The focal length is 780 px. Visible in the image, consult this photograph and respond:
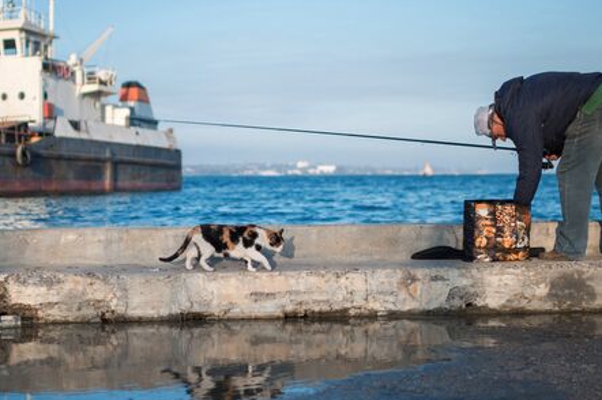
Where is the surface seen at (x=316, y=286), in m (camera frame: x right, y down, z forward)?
(0.10, 0.57, 5.17)

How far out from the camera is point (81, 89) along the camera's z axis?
3403 cm

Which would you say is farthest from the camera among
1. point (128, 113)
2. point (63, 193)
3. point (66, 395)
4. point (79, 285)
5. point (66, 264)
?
point (128, 113)

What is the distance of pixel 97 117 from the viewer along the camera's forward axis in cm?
3567

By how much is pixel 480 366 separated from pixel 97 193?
29836mm

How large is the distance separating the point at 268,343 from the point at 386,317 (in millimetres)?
1087

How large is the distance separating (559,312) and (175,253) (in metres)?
2.72

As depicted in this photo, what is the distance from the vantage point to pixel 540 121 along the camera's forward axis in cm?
502

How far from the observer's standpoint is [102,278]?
16.3 ft

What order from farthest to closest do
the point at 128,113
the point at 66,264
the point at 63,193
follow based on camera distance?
the point at 128,113 → the point at 63,193 → the point at 66,264

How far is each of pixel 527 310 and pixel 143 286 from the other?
2562 mm

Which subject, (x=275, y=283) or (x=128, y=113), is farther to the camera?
(x=128, y=113)

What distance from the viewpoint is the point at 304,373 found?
3.72 m

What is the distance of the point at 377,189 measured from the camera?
5543 centimetres

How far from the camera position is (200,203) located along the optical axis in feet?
101

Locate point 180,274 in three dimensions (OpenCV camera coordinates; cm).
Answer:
(-79, 49, 508)

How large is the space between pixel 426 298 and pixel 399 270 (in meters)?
0.26

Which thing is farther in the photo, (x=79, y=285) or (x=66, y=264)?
(x=66, y=264)

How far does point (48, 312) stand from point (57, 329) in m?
0.17

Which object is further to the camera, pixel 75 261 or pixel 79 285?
pixel 75 261

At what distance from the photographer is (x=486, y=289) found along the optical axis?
209 inches

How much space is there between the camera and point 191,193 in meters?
43.2

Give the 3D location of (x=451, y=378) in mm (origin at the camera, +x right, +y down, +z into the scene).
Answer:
(661, 793, 3519)
